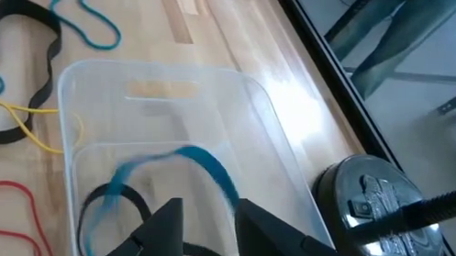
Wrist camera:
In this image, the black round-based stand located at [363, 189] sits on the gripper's right.
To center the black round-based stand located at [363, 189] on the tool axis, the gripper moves 15.3 cm right and 6.4 cm down.
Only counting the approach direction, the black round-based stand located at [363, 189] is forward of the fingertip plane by 15.6 cm.
